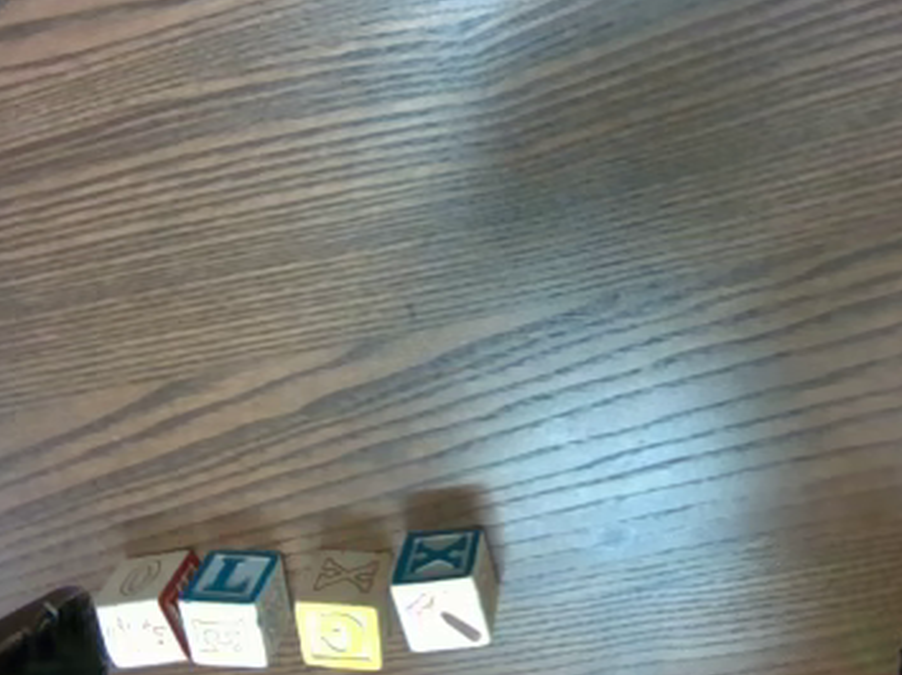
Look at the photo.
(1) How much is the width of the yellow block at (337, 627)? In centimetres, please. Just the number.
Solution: 3
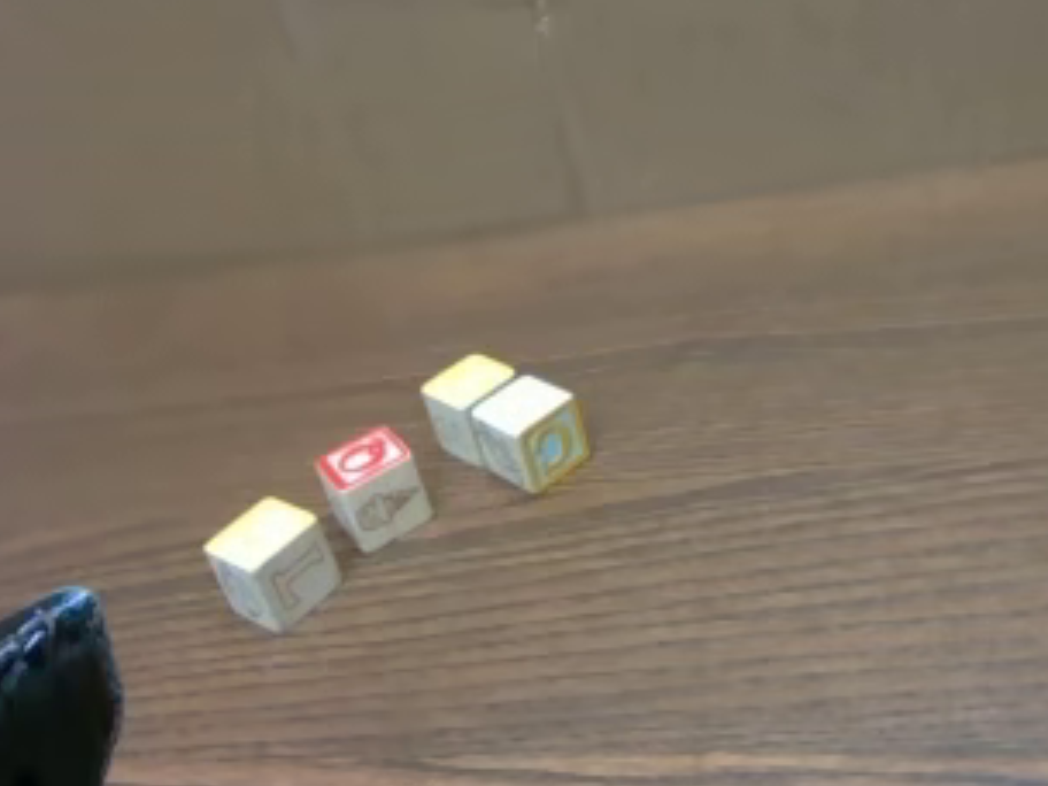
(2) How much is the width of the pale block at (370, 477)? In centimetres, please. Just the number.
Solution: 3
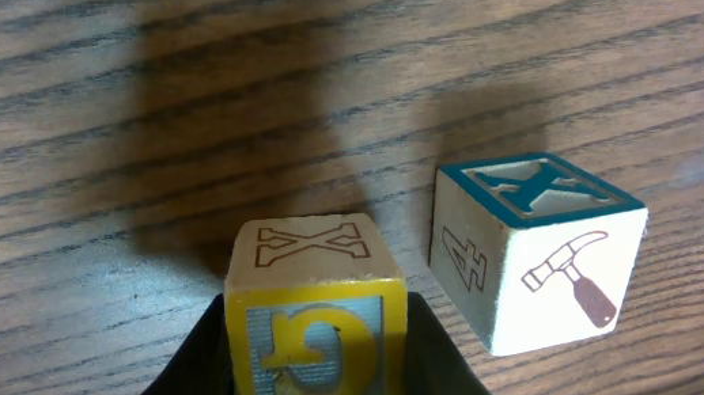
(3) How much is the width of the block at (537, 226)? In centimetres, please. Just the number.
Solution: 4
